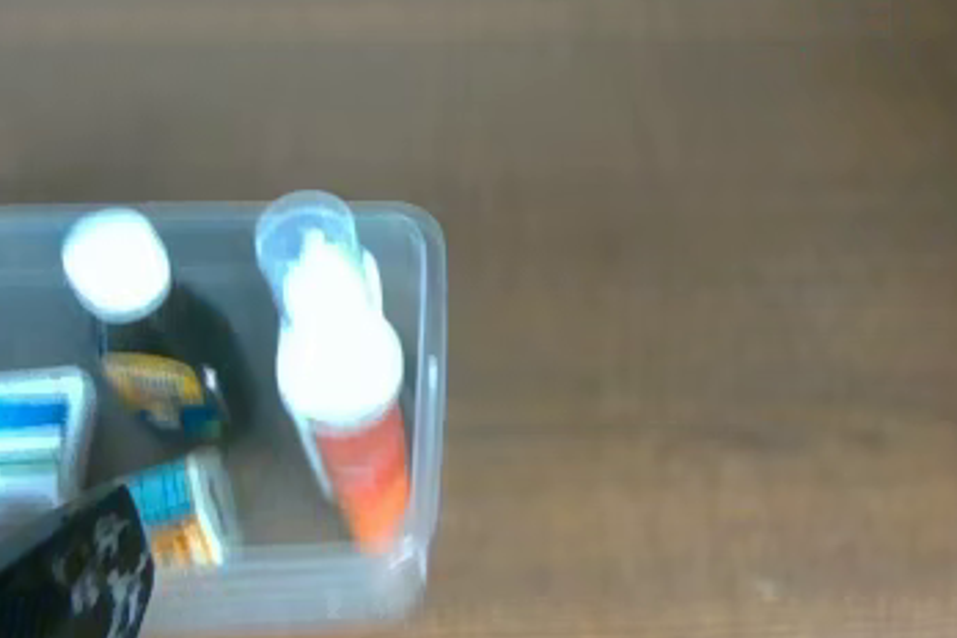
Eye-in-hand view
Query: Find the true width of the white squeeze tube. Answer in centimetres. Digits only.
Result: 3.4
